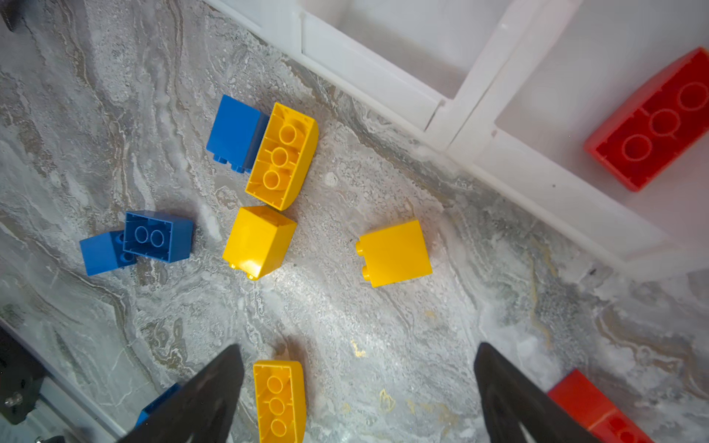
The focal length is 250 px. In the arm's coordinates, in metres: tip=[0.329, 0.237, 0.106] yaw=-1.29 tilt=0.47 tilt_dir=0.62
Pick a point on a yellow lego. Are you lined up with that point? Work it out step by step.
Yellow lego: at (394, 253)
Going straight down, the gripper lands at: (376, 285)
Offset right in the picture ≈ 0.013 m
Offset up in the picture ≈ 0.028 m
Picture right, in the arm's axes = (cos(yaw), sin(yaw)) = (cos(-1.29), sin(-1.29)) = (0.277, -0.961)
Picture up, in the arm's axes = (-sin(yaw), cos(yaw)) = (0.961, 0.277)
Move = offset right × picture right + offset up × picture up = 0.013 × (0.277, -0.961) + 0.028 × (0.961, 0.277) = (0.031, -0.005) m
Goal = tip + move = (0.329, 0.237) + (0.031, -0.005) = (0.360, 0.232) m
Distance to move = √(0.031² + (-0.005)²) = 0.031 m
Lined up (within 0.02 m)? 0.031 ≥ 0.02, so no
